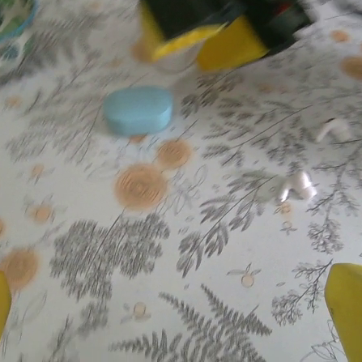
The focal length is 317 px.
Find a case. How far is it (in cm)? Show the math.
Position in the image: (138, 109)
Endpoints: (103, 114), (173, 107)
Size in pixels = sqrt((173 - 103)^2 + (114 - 107)^2) = 70 px
Actual size ≈ 5.9 cm
Distance = focal length * actual size / size in pixels = 317 * 5.9 / 70 = 26.7 cm
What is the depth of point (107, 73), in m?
0.329
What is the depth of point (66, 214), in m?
0.241
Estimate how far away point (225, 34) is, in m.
0.277
